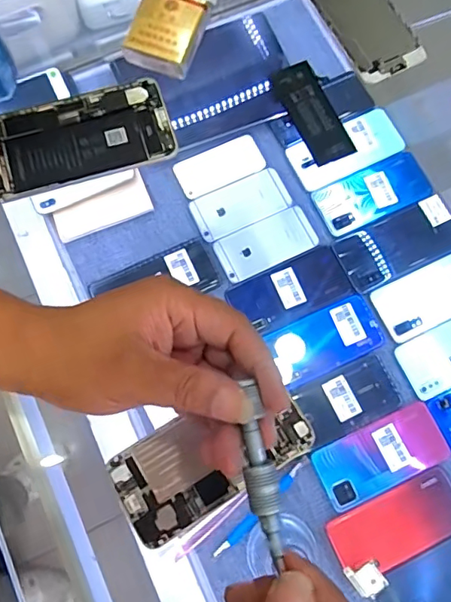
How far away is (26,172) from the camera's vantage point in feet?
1.313

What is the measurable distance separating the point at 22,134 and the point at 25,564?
1072mm

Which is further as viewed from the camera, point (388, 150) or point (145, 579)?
point (145, 579)

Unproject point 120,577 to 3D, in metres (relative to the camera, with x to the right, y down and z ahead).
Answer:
(-0.231, 0.602, 1.112)

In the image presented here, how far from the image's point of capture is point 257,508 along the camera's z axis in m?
0.252

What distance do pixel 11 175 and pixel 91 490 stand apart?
971 millimetres

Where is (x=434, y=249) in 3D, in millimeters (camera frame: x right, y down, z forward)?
(281, -70, 681)

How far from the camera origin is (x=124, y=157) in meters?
0.402

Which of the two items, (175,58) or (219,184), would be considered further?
(219,184)

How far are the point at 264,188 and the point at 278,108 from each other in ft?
0.404

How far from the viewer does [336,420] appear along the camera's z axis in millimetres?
624

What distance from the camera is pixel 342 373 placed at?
0.639 metres

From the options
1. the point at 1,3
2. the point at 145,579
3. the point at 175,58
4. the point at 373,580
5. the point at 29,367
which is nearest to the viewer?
the point at 29,367

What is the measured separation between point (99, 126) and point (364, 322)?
1.349ft

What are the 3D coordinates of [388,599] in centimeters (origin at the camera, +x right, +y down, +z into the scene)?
(18.5, 33.9, 58.5)

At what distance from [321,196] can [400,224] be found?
0.375 ft

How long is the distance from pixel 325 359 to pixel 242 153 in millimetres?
305

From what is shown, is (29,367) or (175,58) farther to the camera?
(175,58)

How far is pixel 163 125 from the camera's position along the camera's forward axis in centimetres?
40.9

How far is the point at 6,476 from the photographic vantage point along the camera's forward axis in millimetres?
1134

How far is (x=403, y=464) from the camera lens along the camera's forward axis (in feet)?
2.009

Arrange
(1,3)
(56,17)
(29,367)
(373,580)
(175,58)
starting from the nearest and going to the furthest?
(29,367), (373,580), (175,58), (1,3), (56,17)

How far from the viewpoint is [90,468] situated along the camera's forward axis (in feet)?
3.980
